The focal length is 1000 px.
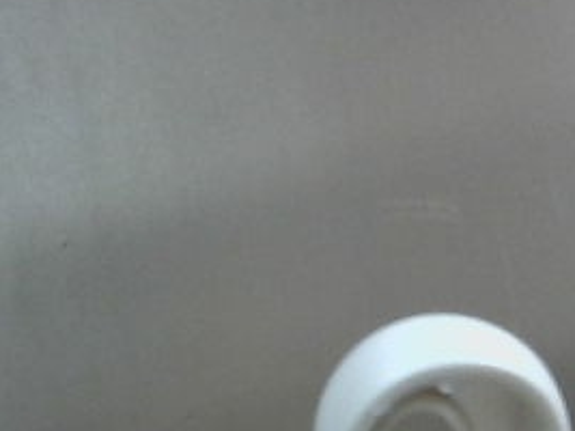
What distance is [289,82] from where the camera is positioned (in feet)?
0.743

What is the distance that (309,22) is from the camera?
22.7 centimetres

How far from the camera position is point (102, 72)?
226 mm

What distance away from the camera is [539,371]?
130 millimetres

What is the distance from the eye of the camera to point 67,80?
0.740 feet

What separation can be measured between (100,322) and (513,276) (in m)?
0.093

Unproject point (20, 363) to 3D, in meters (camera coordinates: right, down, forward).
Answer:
(-0.059, 0.033, 0.221)

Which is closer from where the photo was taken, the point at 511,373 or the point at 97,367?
the point at 511,373

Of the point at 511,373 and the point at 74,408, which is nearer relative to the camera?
the point at 511,373

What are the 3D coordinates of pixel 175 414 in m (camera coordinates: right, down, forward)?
(-0.025, 0.044, 0.221)

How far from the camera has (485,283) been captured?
0.224 metres

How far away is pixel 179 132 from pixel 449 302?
0.071 meters

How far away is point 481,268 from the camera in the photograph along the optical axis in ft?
0.735

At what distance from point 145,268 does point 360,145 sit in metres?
0.055

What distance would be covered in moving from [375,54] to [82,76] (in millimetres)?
65

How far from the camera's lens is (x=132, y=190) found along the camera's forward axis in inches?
8.82

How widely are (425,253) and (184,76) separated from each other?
6.7 centimetres

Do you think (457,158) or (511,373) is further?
(457,158)

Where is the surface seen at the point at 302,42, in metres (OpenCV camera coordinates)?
(0.004, -0.039, 0.227)

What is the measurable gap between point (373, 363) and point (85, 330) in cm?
10.5

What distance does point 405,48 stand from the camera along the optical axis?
227 mm
